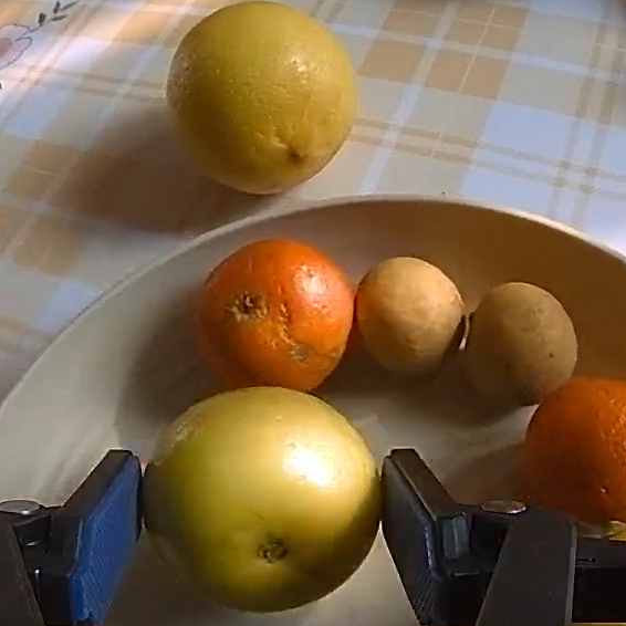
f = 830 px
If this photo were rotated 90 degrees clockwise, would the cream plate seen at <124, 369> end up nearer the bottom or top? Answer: top
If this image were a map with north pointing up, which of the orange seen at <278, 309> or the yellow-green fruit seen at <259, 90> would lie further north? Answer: the yellow-green fruit
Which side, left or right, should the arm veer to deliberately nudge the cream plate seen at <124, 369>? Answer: left
